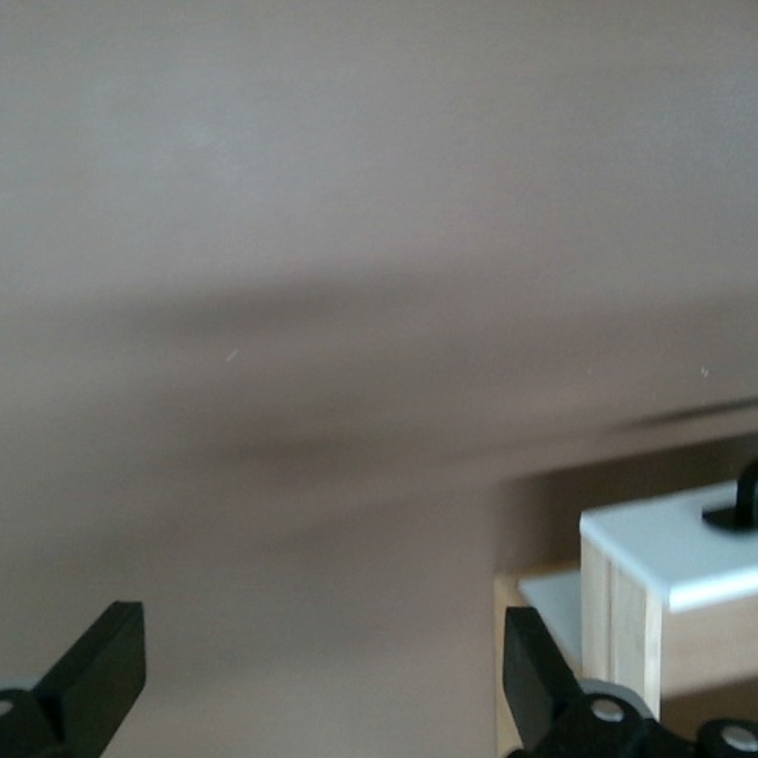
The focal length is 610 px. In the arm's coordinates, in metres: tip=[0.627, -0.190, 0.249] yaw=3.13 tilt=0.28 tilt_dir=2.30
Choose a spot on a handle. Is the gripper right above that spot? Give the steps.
Handle: at (750, 498)
Going straight down, the gripper lands at: (274, 374)
Error right in the picture ≈ 0.247 m
Error up in the picture ≈ -0.052 m
Picture right, in the arm's axes = (cos(yaw), sin(yaw)) = (cos(3.13), sin(3.13)) = (-1.000, 0.012)
Picture up, in the arm's axes = (-sin(yaw), cos(yaw)) = (-0.012, -1.000)
Move = error right × picture right + error up × picture up = 0.247 × (-1.000, 0.012) + (-0.052) × (-0.012, -1.000) = (-0.246, 0.055) m
Goal = tip + move = (0.627, -0.190) + (-0.246, 0.055) = (0.381, -0.135) m
Distance to move = √((-0.246)² + 0.055²) = 0.252 m
Lined up (within 0.02 m)? 0.252 ≥ 0.02, so no
